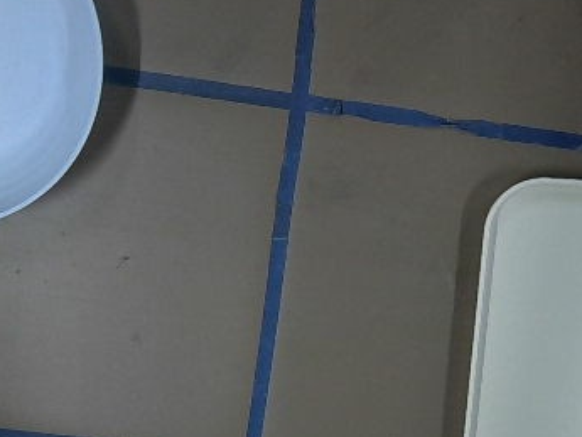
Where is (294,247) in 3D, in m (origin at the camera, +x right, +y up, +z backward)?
(0.002, -0.018, -0.490)

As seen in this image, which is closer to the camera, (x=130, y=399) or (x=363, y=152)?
(x=363, y=152)

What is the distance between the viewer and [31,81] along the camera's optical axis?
477 millimetres

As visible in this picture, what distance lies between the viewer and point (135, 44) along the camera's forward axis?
0.47 m

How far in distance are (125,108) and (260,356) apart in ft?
0.57

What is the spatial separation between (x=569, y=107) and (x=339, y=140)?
0.14m

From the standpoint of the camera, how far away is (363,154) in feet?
1.57

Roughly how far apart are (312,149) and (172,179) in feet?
0.28

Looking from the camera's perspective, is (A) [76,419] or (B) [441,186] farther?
(A) [76,419]

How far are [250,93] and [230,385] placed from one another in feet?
0.61

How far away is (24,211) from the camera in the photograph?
0.49 metres

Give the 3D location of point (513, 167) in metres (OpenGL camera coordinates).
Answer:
(0.137, 0.031, -0.476)

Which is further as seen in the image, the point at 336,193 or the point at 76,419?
the point at 76,419

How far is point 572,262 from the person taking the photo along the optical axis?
0.48 m

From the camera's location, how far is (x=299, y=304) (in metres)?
0.50

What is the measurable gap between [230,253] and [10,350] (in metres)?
0.15

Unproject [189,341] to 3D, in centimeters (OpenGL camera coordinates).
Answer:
(-6.4, -7.9, -50.2)

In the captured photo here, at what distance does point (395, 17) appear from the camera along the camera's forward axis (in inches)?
18.29

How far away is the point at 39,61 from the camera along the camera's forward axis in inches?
18.70

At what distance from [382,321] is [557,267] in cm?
11.6

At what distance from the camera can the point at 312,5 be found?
0.47 meters
